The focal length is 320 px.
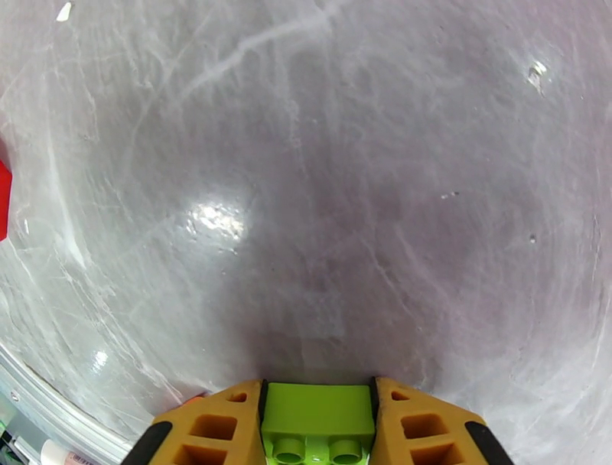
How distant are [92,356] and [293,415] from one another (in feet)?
0.292

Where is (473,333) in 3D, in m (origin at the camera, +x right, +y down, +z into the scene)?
(0.047, 0.029, 0.082)

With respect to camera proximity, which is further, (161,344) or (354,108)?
(161,344)

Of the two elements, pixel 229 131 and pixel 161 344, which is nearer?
pixel 229 131

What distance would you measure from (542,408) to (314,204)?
138mm

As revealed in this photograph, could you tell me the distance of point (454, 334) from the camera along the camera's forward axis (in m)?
0.082

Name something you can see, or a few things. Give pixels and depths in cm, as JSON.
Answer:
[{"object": "bare grey worktop", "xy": [321, 191], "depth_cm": 6.9}, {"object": "green lego", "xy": [317, 413], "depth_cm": 7.5}]

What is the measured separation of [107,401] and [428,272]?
15.0cm

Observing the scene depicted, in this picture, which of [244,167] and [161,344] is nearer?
[244,167]

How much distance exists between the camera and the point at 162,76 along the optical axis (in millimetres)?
61

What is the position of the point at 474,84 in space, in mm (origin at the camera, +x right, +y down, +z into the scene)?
(35, -33, 57)

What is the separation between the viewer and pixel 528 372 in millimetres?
88

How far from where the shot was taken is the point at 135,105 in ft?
0.208

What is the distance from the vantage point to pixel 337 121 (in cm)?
6.3

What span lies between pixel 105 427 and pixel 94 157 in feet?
0.508

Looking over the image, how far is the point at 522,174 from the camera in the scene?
2.51 inches

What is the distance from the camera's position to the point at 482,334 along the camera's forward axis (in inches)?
3.22

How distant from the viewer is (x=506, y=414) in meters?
0.099
